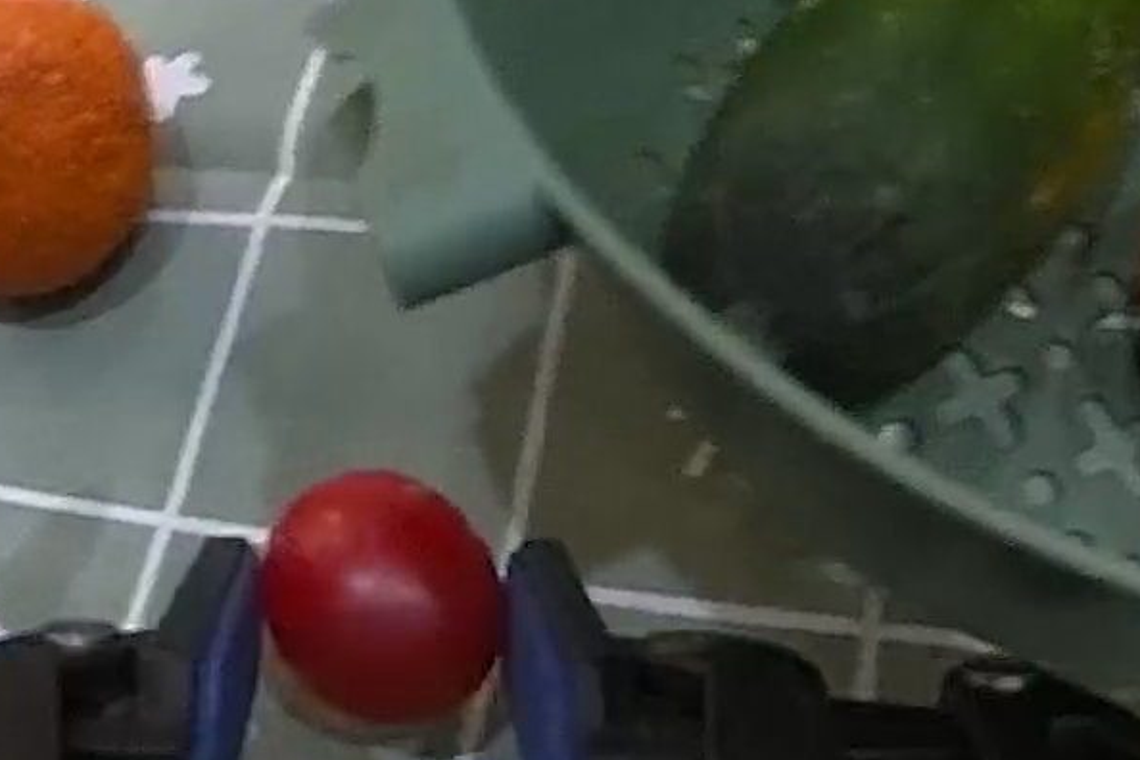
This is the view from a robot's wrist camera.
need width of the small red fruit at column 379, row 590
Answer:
0.023 m
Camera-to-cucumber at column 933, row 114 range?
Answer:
0.114 m
